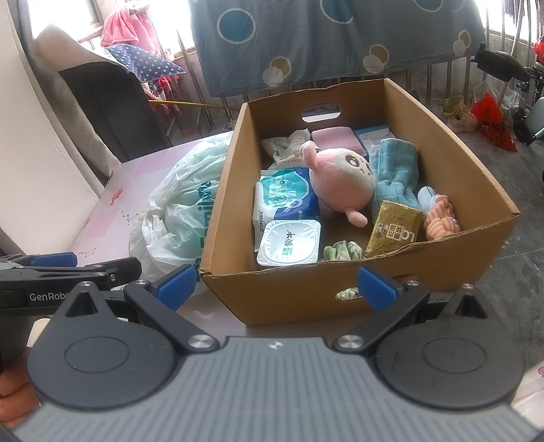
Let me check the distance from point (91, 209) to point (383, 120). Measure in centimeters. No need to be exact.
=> 75 centimeters
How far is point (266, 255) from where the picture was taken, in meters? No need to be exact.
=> 0.26 meters
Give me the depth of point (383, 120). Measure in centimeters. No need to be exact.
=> 47 centimeters
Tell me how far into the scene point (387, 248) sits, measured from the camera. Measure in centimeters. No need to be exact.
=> 25 centimeters
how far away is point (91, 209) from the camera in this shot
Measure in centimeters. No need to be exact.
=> 56 centimeters
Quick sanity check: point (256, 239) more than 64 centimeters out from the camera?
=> No
